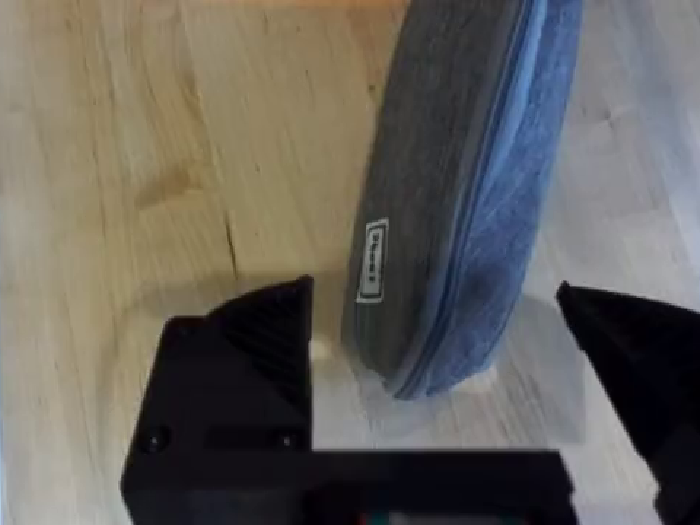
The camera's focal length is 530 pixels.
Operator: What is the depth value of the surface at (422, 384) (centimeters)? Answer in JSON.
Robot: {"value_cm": 21.8}
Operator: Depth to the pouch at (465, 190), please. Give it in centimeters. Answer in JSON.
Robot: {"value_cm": 19.8}
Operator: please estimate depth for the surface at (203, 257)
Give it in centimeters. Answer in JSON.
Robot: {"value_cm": 27.7}
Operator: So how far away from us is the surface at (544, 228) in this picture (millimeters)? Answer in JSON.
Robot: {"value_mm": 283}
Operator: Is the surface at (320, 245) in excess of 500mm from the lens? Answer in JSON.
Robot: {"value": false}
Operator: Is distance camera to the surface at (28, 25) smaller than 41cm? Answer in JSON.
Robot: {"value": true}
